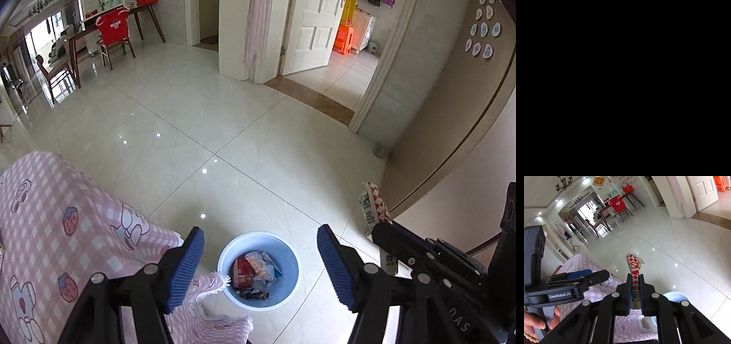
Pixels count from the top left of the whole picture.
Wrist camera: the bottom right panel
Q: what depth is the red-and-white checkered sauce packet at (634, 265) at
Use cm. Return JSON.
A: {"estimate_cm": 12.2}
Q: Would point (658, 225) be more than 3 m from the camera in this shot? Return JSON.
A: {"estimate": false}
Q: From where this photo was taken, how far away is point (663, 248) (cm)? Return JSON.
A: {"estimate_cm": 113.9}
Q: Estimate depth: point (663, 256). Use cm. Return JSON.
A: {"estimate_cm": 105.8}
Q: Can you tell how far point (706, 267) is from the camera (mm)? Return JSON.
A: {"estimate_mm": 654}
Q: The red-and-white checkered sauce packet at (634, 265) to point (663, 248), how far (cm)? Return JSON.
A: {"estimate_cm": 111.8}
